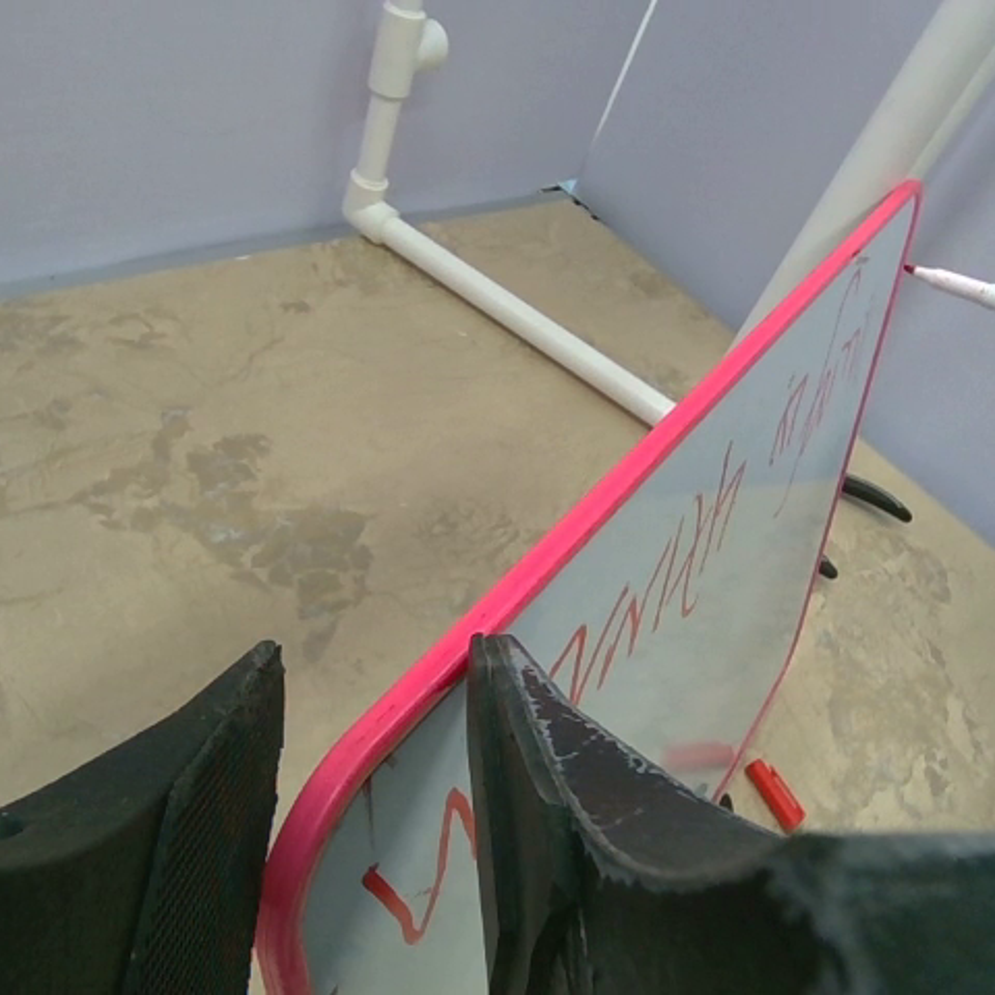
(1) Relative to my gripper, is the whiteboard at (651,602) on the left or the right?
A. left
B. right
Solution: B. right
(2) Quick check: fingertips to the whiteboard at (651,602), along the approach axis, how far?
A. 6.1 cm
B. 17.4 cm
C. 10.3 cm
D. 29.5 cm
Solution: A. 6.1 cm
